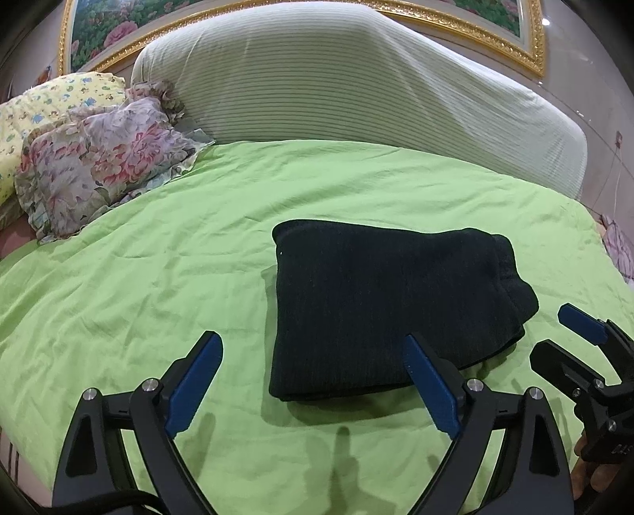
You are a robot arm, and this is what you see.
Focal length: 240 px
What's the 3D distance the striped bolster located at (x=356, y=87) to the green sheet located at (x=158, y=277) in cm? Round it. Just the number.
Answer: 45
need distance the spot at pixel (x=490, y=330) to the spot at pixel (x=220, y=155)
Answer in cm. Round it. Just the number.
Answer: 51
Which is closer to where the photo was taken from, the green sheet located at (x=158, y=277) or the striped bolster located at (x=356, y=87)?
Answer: green sheet
